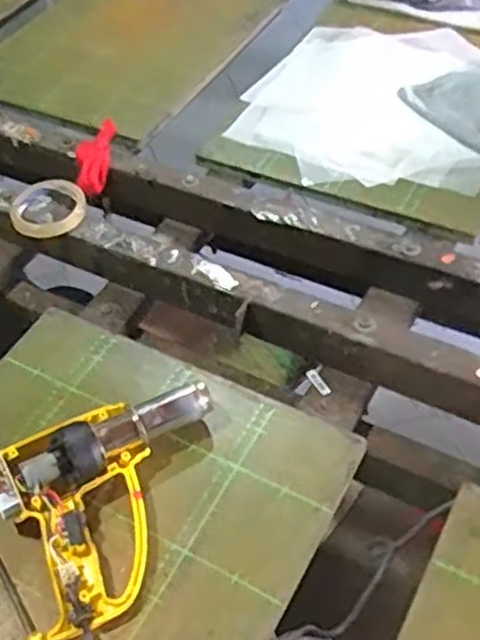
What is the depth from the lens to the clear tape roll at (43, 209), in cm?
95.0
